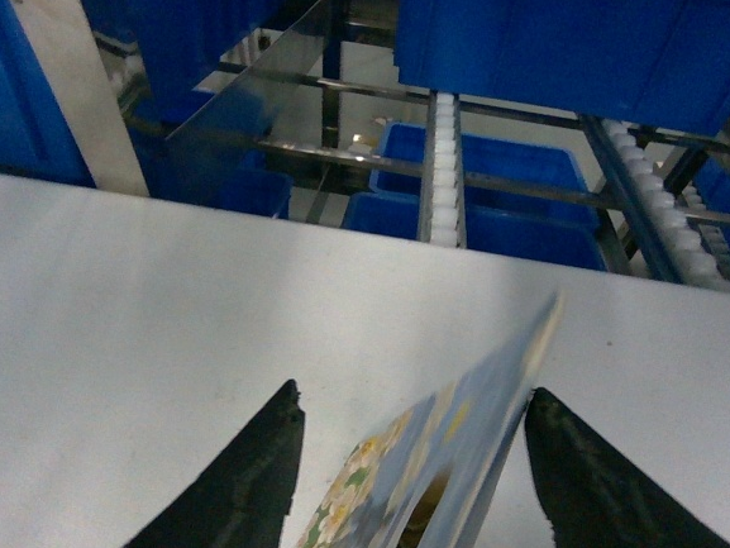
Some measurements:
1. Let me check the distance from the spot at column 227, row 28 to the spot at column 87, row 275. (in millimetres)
474
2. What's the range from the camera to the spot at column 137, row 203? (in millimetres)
334
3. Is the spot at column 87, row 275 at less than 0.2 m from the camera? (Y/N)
N.
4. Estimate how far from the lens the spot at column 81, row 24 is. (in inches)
10
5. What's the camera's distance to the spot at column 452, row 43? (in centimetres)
63
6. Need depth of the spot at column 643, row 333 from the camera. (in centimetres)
30
